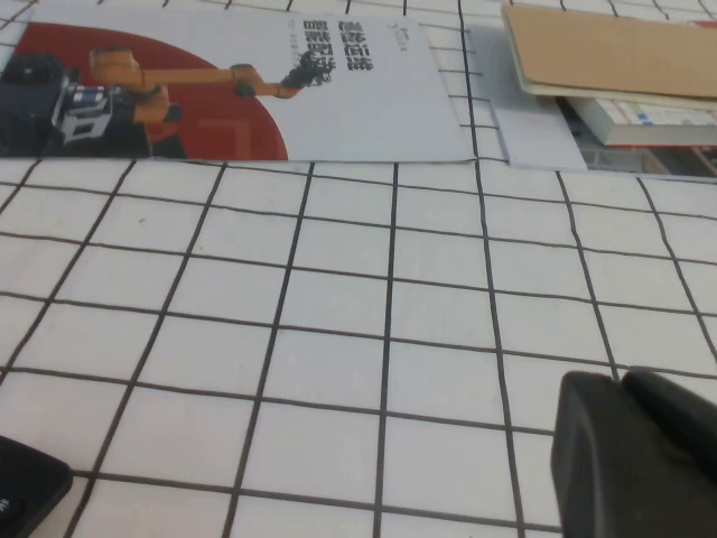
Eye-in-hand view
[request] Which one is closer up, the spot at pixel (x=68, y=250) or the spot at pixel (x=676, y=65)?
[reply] It looks like the spot at pixel (x=68, y=250) is nearer.
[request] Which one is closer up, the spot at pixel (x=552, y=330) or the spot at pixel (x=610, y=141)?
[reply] It looks like the spot at pixel (x=552, y=330) is nearer.
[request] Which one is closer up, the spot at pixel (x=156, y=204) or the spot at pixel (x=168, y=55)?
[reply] It looks like the spot at pixel (x=156, y=204) is nearer.
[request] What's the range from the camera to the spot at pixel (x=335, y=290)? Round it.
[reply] Somewhere near 31 centimeters.
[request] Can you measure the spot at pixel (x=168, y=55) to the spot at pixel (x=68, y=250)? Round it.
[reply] Just about 20 centimeters.
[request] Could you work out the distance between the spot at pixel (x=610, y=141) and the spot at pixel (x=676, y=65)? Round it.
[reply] About 10 centimeters, straight-line.
